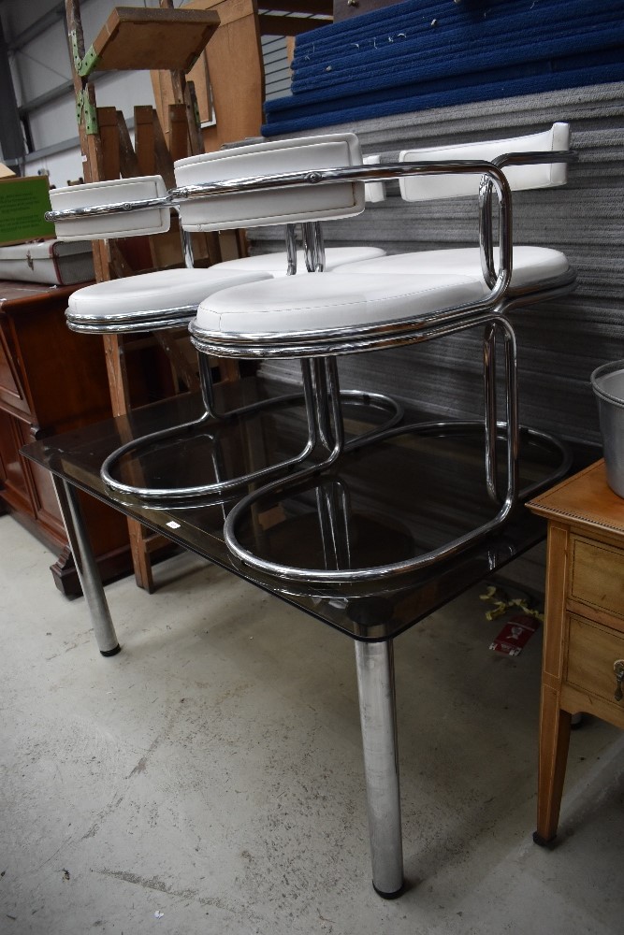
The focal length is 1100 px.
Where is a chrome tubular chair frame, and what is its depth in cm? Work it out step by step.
Position in the image: (411, 335)
Edges: (332, 582), (482, 163)
Size in the image = sqrt((482 - 332)^2 + (582 - 163)^2) = 445 px
True size: about 57.9 cm
Depth = focal length * true size / size in the image = 1100 * 57.9 / 445 = 143.1 cm
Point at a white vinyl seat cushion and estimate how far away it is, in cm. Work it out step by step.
Position in the image: (333, 301)
Edges: (198, 315), (487, 290)
Size in the image = sqrt((487 - 198)^2 + (315 - 290)^2) = 290 px
True size: about 36.6 cm
Depth = focal length * true size / size in the image = 1100 * 36.6 / 290 = 138.8 cm
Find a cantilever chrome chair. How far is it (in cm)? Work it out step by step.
Position in the image: (400, 319)
Edges: (243, 562), (558, 124)
Size in the image = sqrt((558 - 243)^2 + (562 - 124)^2) = 540 px
True size: about 70.3 cm
Depth = focal length * true size / size in the image = 1100 * 70.3 / 540 = 143.2 cm
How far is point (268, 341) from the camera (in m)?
1.360
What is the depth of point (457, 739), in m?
1.773
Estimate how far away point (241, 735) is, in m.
1.851
